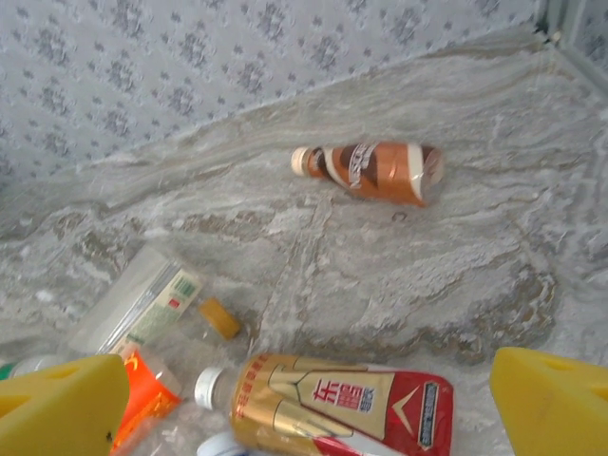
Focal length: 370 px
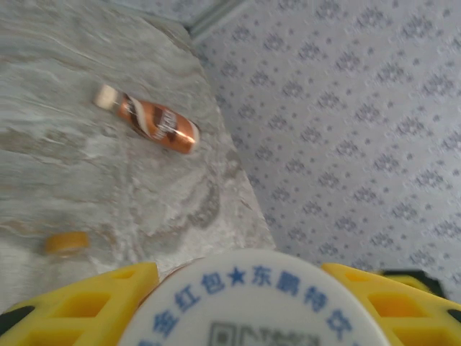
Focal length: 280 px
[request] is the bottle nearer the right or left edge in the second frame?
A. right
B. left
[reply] B
